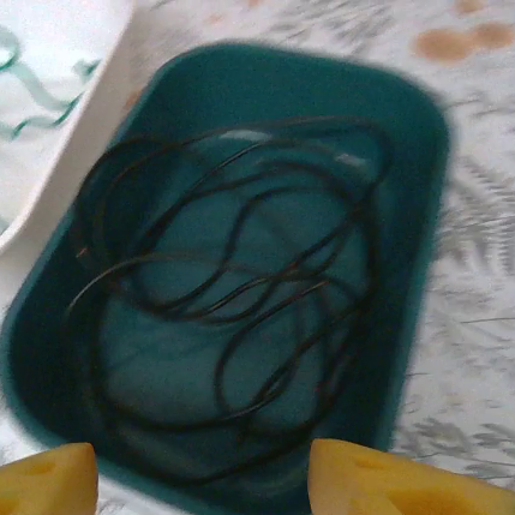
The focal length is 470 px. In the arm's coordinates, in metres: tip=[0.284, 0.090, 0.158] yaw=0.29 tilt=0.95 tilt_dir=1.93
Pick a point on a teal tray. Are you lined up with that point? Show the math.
Teal tray: at (220, 84)
Where the gripper would land if lowered straight down: (223, 500)
Offset right in the image ≈ 0.006 m
Offset up in the image ≈ 0.234 m
Image right, in the arm's axes = (cos(yaw), sin(yaw)) = (cos(0.29), sin(0.29)) = (0.958, 0.286)
Image up, in the arm's axes = (-sin(yaw), cos(yaw)) = (-0.286, 0.958)
Move = offset right · image right + offset up · image up = 0.006 · (0.958, 0.286) + 0.234 · (-0.286, 0.958) = (-0.061, 0.226) m
Target = tip + move = (0.284, 0.090) + (-0.061, 0.226) = (0.223, 0.316) m
Length of the move = √((-0.061)² + 0.226²) = 0.234 m
Lined up (within 0.02 m)? 0.234 ≥ 0.02, so no
